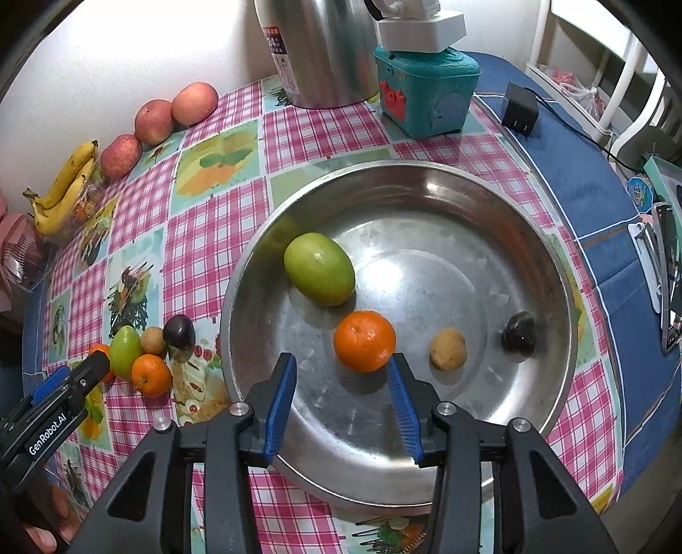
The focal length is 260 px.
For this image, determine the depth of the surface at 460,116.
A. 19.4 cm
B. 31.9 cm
A.
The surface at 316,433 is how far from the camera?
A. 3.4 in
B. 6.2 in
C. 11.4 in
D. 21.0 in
B.
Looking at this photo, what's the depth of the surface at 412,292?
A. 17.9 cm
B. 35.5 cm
A.
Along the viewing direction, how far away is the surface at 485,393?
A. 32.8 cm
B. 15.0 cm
B.
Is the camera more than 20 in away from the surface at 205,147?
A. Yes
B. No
B.
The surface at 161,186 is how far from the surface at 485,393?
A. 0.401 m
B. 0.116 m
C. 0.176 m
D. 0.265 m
A.
